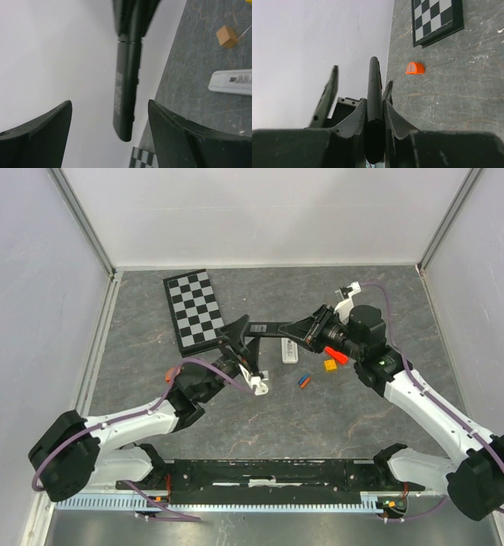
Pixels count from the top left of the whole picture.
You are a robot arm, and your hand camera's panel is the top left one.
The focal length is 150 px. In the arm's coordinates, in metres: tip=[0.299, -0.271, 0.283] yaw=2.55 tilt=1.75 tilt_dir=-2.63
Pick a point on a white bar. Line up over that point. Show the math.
White bar: pixel (237, 82)
Going straight down, the gripper lands at: (116, 105)
Error right in the picture: about 0.062 m
Error up in the picture: about 0.134 m
Picture right, in the arm's axes = (cos(yaw), sin(yaw)) = (cos(2.55), sin(2.55)) = (-0.830, 0.558)
Picture up, in the arm's axes = (-sin(yaw), cos(yaw)) = (-0.558, -0.830)
Move = error right * picture right + error up * picture up = 0.062 * (-0.830, 0.558) + 0.134 * (-0.558, -0.830) = (-0.126, -0.077) m
Goal = tip + move = (0.299, -0.271) + (-0.126, -0.077) = (0.173, -0.348) m
Length of the move = sqrt((-0.126)^2 + (-0.077)^2) = 0.148 m
Lined up already (within 0.02 m)? 0.148 >= 0.02, so no
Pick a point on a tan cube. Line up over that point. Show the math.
Tan cube: pixel (227, 36)
Going straight down, the gripper lands at: (116, 105)
Error right in the picture: about 0.141 m
Error up in the picture: about 0.225 m
Picture right, in the arm's axes = (cos(yaw), sin(yaw)) = (cos(2.55), sin(2.55)) = (-0.830, 0.558)
Picture up, in the arm's axes = (-sin(yaw), cos(yaw)) = (-0.558, -0.830)
Move = error right * picture right + error up * picture up = 0.141 * (-0.830, 0.558) + 0.225 * (-0.558, -0.830) = (-0.243, -0.108) m
Goal = tip + move = (0.299, -0.271) + (-0.243, -0.108) = (0.056, -0.379) m
Length of the move = sqrt((-0.243)^2 + (-0.108)^2) = 0.266 m
Lined up already (within 0.02 m)? 0.266 >= 0.02, so no
